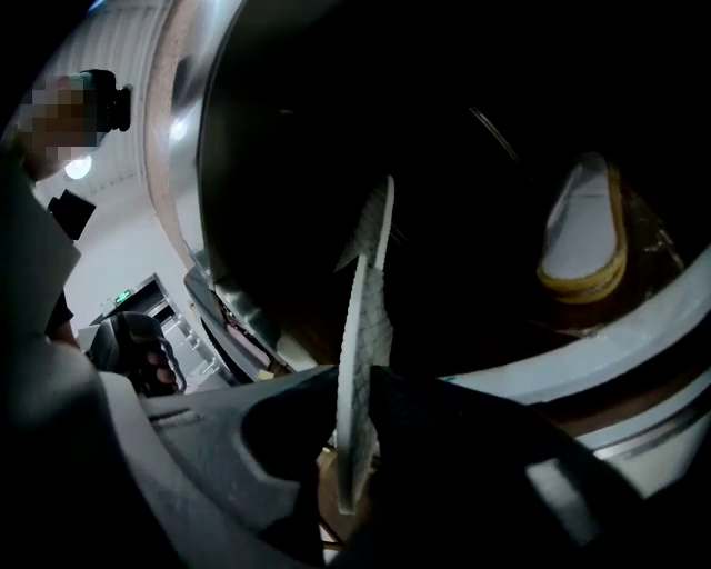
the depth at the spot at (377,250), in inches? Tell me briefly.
The spot at (377,250) has a depth from the camera of 4.4 inches.
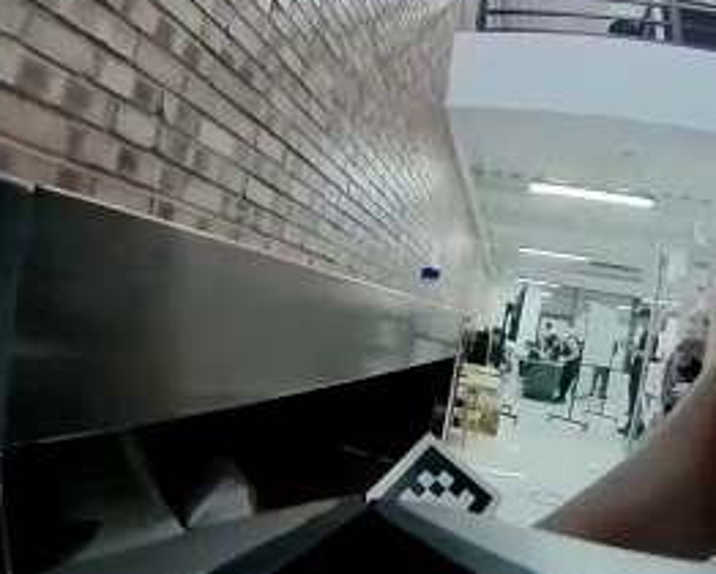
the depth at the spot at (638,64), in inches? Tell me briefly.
The spot at (638,64) has a depth from the camera of 86.3 inches.
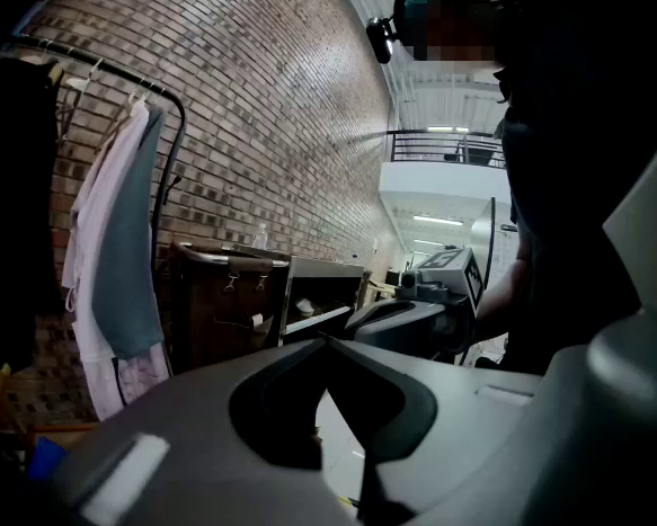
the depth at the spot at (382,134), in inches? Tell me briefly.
The spot at (382,134) has a depth from the camera of 107.7 inches.
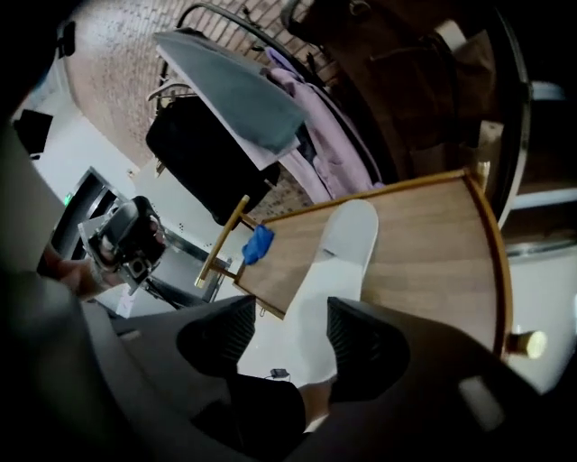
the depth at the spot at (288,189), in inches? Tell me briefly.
The spot at (288,189) has a depth from the camera of 41.2 inches.
